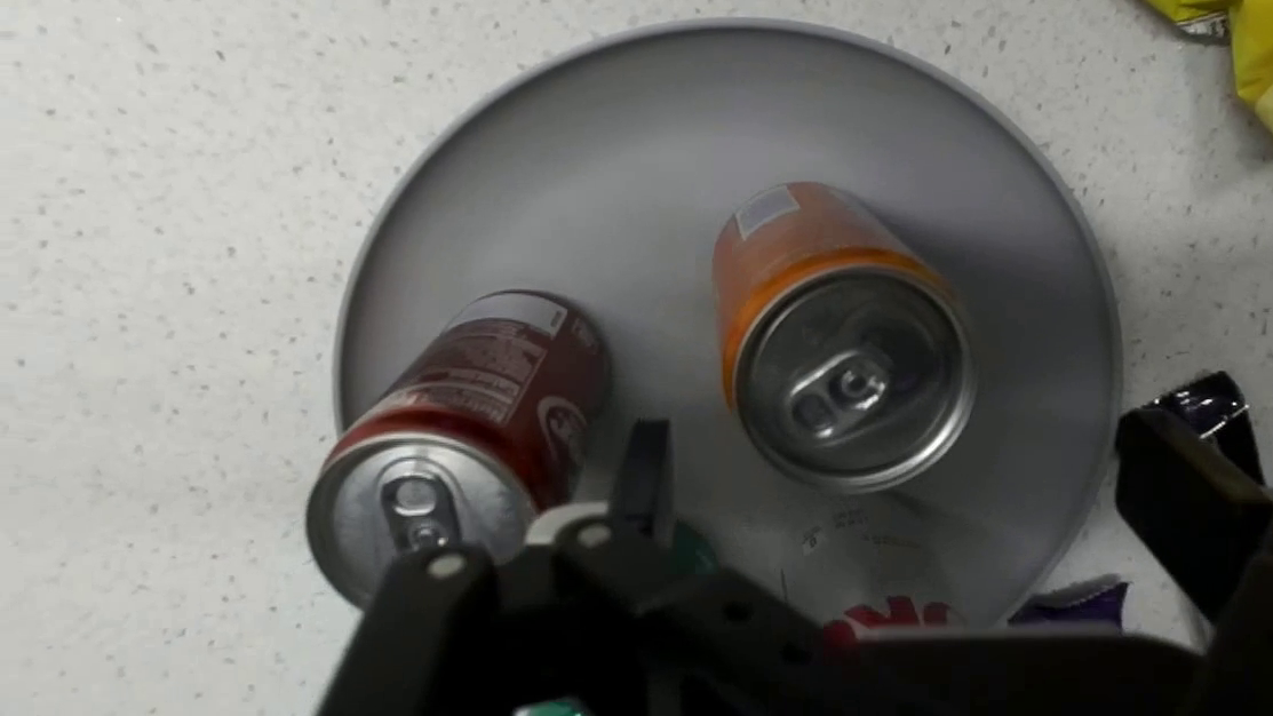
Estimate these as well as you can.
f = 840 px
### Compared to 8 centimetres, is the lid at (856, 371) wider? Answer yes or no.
No.

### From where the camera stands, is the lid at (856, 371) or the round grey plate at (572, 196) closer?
The lid.

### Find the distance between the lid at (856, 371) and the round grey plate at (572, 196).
12.6 centimetres.

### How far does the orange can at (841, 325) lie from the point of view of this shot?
17.6 centimetres.

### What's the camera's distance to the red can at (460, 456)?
18.3 centimetres.

